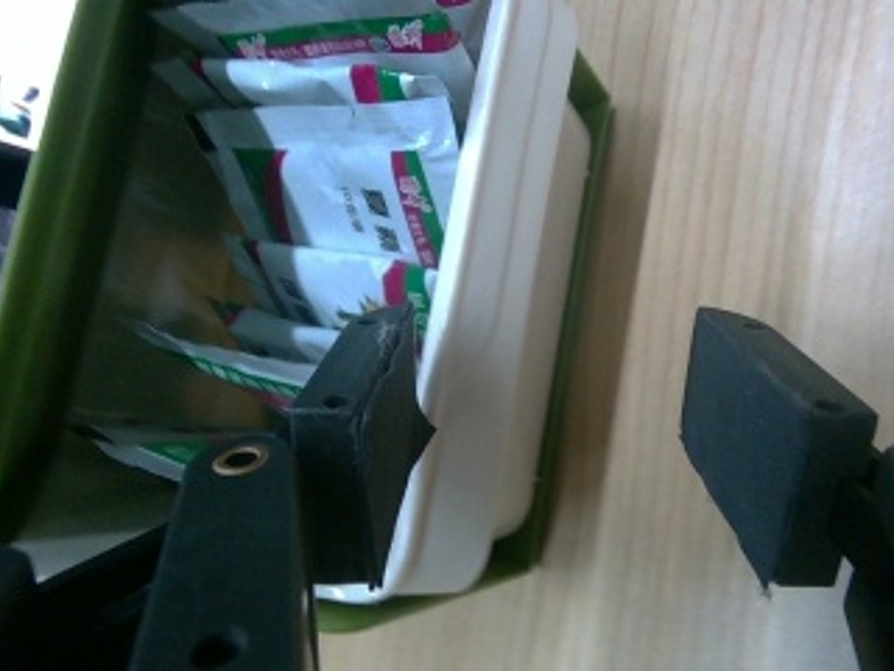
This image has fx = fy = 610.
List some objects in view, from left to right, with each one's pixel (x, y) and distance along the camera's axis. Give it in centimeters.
- white snack packet: [199, 82], 14.4 cm
- white snack packet: [356, 194], 13.7 cm
- white snack packet: [417, 43], 11.7 cm
- white snack packet: [420, 121], 12.0 cm
- white plastic container: [507, 255], 12.0 cm

